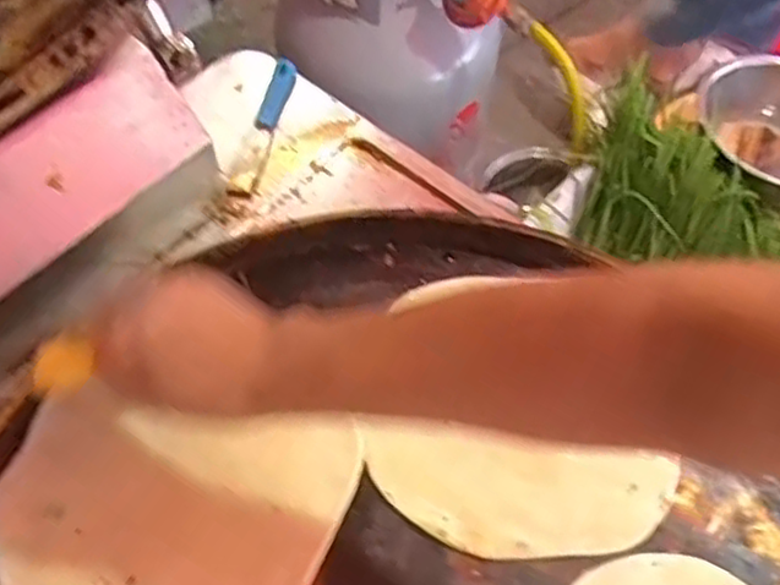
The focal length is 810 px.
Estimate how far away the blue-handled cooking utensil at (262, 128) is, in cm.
71.8
